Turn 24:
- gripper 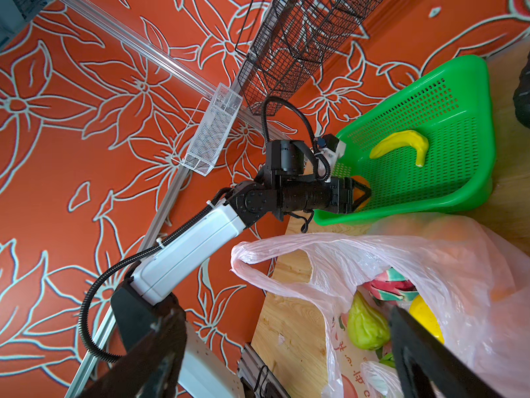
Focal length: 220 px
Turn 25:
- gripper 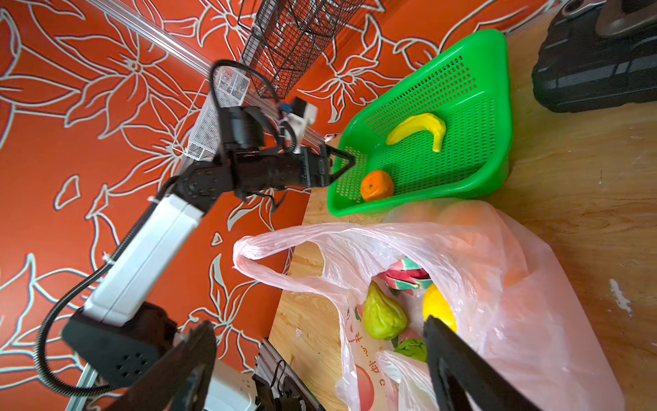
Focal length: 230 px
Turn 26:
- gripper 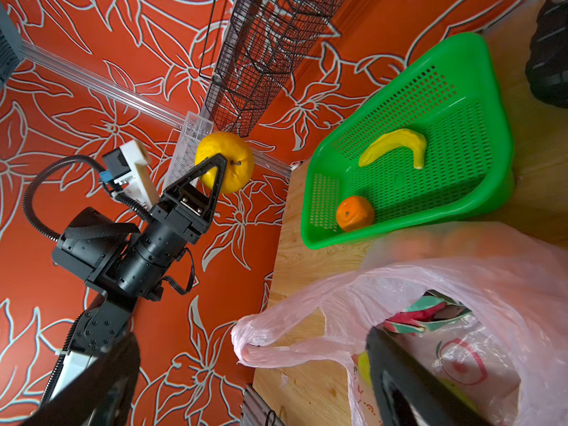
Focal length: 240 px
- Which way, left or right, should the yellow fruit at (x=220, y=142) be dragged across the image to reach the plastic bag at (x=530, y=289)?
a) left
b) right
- b
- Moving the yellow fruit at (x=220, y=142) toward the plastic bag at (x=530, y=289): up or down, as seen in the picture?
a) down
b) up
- a
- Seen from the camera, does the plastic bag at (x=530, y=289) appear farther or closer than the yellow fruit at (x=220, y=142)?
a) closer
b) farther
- a
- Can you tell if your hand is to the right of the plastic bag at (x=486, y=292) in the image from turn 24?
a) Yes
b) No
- b
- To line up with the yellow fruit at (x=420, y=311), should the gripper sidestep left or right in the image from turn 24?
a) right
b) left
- a
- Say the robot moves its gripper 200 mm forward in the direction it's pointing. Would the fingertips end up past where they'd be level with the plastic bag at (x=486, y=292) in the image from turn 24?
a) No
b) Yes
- b
